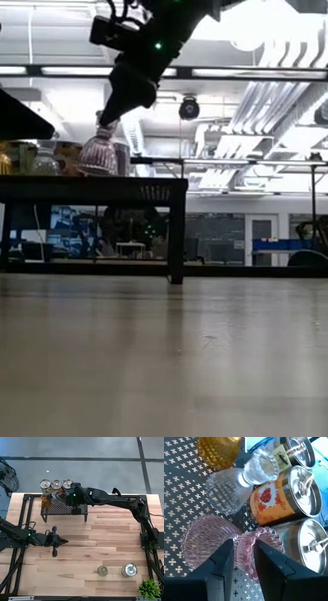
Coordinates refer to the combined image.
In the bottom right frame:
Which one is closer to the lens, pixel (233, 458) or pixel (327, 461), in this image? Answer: pixel (233, 458)
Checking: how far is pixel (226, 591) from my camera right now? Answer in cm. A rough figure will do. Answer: Roughly 6 centimetres from the viewpoint.
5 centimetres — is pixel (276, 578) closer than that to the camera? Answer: no
